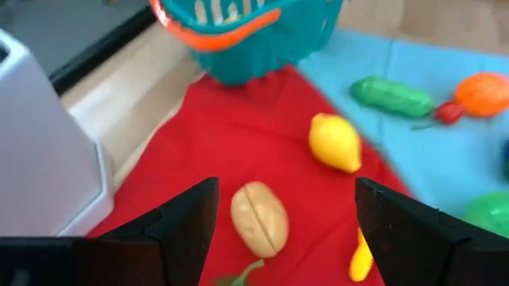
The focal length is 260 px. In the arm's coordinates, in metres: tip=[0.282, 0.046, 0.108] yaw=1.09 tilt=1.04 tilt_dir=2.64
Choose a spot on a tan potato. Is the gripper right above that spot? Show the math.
Tan potato: pixel (260, 218)
Going straight down, the gripper lands at: (269, 256)
Gap right in the image: about -0.007 m
Gap up in the image: about 0.019 m
Image right, in the arm's axes = (cos(yaw), sin(yaw)) = (cos(1.09), sin(1.09)) = (0.462, 0.887)
Image up, in the arm's axes = (-sin(yaw), cos(yaw)) = (-0.887, 0.462)
Move = gap right * image right + gap up * image up = -0.007 * (0.462, 0.887) + 0.019 * (-0.887, 0.462) = (-0.020, 0.003) m
New position = tip + move = (0.282, 0.046) + (-0.020, 0.003) = (0.262, 0.049) m
Distance to move = sqrt((-0.020)^2 + 0.003^2) = 0.02022 m
Lined up (within 0.02 m)? 0.02022 >= 0.02, so no
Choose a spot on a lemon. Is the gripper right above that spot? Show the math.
Lemon: pixel (334, 142)
Going straight down, the gripper lands at: (269, 256)
Gap right in the image: about 0.061 m
Gap up in the image: about 0.094 m
Image right, in the arm's axes = (cos(yaw), sin(yaw)) = (cos(1.09), sin(1.09)) = (0.462, 0.887)
Image up, in the arm's axes = (-sin(yaw), cos(yaw)) = (-0.887, 0.462)
Move = gap right * image right + gap up * image up = 0.061 * (0.462, 0.887) + 0.094 * (-0.887, 0.462) = (-0.055, 0.098) m
New position = tip + move = (0.282, 0.046) + (-0.055, 0.098) = (0.227, 0.144) m
Distance to move = sqrt((-0.055)^2 + 0.098^2) = 0.112 m
Lined up (within 0.02 m)? 0.112 >= 0.02, so no
